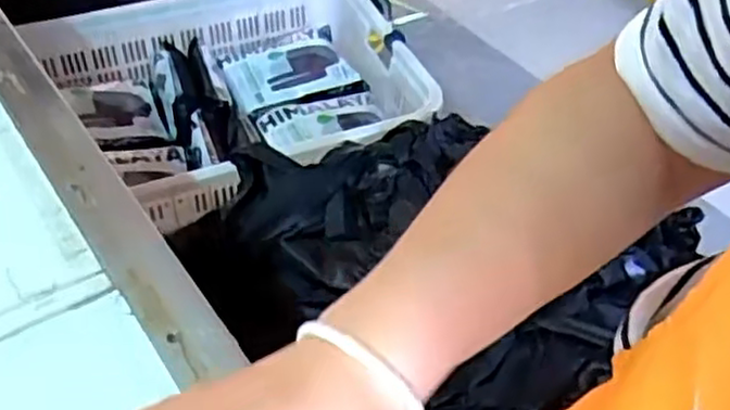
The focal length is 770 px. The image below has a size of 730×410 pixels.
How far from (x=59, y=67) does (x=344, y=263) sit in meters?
0.829

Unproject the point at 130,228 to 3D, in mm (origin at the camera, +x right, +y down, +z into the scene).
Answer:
(-187, 19, 618)

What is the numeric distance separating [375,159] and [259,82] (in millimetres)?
481

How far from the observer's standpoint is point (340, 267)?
45.84 inches

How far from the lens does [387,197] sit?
4.166 feet

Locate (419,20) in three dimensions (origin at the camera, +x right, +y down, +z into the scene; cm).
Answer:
(16.2, -54.6, 228.1)

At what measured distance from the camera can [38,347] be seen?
1.770 feet

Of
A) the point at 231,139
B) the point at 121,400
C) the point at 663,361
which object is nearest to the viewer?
the point at 663,361

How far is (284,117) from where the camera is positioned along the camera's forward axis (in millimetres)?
1575

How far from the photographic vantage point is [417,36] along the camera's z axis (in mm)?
2236

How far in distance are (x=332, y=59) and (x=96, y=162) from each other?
1087 mm

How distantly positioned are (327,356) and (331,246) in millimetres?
970

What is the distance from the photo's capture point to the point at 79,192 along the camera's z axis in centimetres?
65.1

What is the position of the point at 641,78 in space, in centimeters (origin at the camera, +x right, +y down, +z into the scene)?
(11.4, -5.2, 32.0)

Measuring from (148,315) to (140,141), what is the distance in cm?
102.4

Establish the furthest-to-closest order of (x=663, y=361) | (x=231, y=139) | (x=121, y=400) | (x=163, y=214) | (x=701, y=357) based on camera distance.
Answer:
(x=231, y=139)
(x=163, y=214)
(x=121, y=400)
(x=663, y=361)
(x=701, y=357)

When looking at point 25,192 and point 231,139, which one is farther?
point 231,139

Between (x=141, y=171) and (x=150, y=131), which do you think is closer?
(x=141, y=171)

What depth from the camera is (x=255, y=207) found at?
119.8 centimetres

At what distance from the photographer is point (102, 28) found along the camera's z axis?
1593 mm

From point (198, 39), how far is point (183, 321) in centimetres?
123.9

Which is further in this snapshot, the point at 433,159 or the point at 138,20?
the point at 138,20

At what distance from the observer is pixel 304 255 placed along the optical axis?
1190mm
